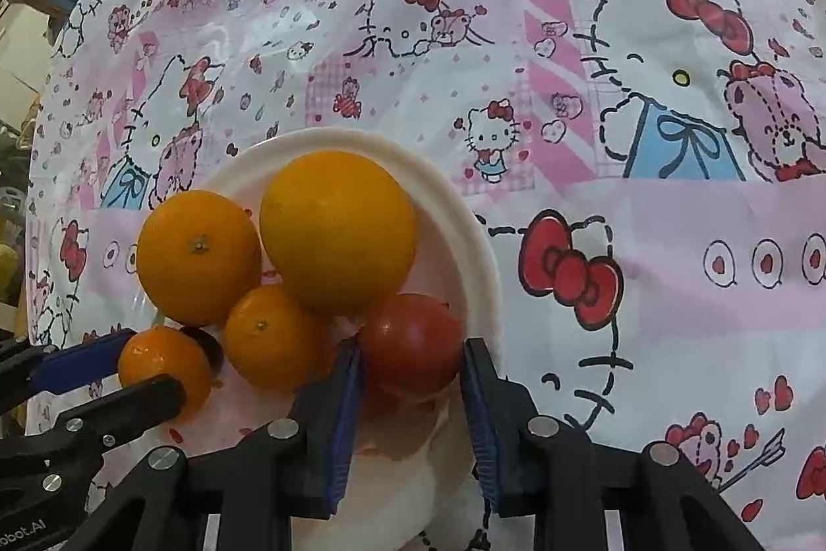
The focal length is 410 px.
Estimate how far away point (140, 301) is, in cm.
19.1
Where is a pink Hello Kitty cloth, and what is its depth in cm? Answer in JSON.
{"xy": [670, 50], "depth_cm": 14.4}
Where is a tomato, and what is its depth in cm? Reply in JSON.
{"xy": [410, 339], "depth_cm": 10.5}
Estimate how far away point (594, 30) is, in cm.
16.5
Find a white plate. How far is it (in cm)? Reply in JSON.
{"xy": [395, 493], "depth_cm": 12.3}
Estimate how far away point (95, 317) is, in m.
0.210
